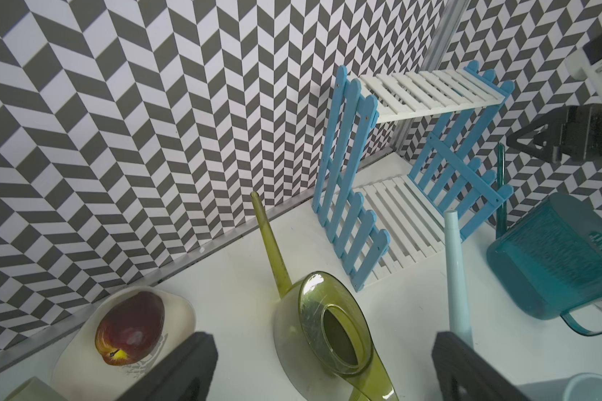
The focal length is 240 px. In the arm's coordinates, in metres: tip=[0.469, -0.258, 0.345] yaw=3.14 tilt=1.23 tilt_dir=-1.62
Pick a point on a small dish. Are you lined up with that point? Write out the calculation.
Small dish: pixel (179, 312)
Spot straight below the gripper: below the picture
Error right in the picture ≈ -0.155 m
Error up in the picture ≈ 0.107 m
Picture right, in the arm's axes = (cos(yaw), sin(yaw)) = (cos(3.14), sin(3.14)) = (-1.000, 0.002)
Picture up, in the arm's axes = (-sin(yaw), cos(yaw)) = (-0.002, -1.000)
Move = error right · picture right + error up · picture up = -0.155 · (-1.000, 0.002) + 0.107 · (-0.002, -1.000) = (0.155, -0.107) m
New position = tip + move = (0.469, -0.258) + (0.155, -0.107) = (0.624, -0.365) m
Length of the move = √(0.155² + (-0.107)²) = 0.188 m
Lined up (within 0.02 m)? 0.188 ≥ 0.02, so no
